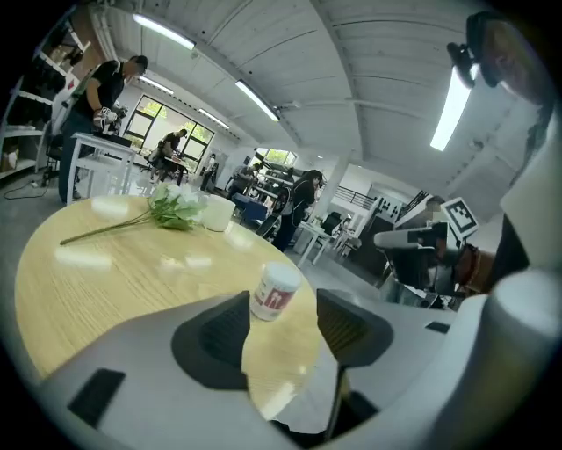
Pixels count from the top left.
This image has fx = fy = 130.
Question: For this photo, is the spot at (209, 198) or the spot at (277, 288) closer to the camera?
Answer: spot at (277, 288)

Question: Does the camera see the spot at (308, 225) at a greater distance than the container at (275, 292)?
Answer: Yes

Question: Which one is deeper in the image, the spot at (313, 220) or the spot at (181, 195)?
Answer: spot at (313, 220)

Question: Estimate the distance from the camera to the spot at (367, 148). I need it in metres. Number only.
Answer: 2.36

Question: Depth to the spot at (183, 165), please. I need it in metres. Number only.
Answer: 2.61

